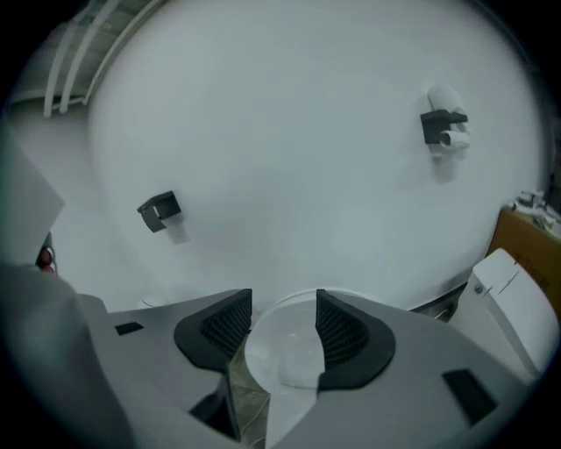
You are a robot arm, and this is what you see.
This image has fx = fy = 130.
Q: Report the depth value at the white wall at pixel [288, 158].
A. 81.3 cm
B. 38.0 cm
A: B.
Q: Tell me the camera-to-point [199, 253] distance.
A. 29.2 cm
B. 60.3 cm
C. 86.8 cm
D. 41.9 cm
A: B.
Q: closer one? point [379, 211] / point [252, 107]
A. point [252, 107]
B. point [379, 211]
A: A.
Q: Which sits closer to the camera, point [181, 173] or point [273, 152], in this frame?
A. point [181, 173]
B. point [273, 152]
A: B.
